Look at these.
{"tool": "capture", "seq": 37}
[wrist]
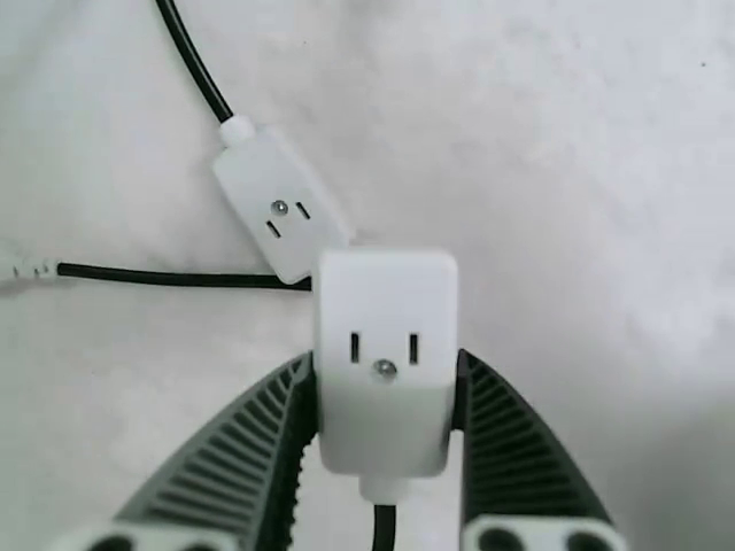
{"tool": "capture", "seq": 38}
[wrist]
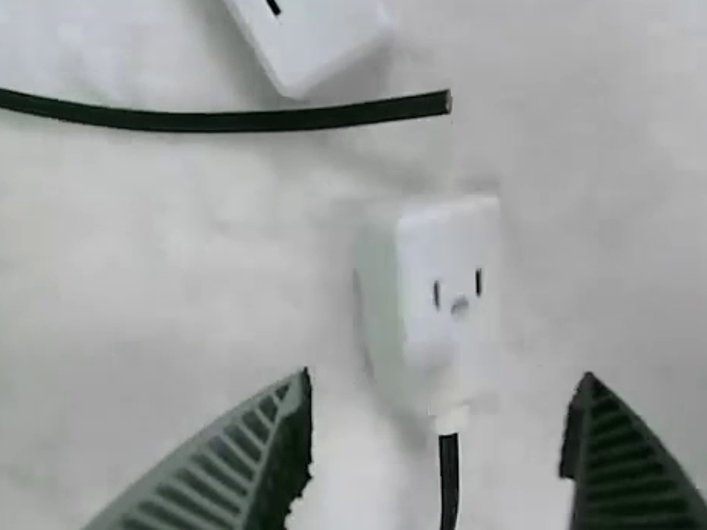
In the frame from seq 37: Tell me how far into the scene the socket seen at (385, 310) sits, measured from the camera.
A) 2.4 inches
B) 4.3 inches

B

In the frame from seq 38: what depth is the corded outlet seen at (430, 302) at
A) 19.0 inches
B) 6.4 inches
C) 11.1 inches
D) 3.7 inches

B

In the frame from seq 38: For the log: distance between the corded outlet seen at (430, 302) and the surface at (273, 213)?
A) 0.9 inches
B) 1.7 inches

B

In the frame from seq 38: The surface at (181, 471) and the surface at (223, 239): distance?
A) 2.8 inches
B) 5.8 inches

A

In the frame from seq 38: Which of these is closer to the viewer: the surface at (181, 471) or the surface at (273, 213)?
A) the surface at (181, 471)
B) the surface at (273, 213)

A

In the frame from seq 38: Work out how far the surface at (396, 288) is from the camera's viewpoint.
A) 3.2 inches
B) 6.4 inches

B

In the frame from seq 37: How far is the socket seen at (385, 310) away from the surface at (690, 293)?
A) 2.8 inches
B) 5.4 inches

B

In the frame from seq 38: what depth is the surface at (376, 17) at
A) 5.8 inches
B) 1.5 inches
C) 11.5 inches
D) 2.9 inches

A

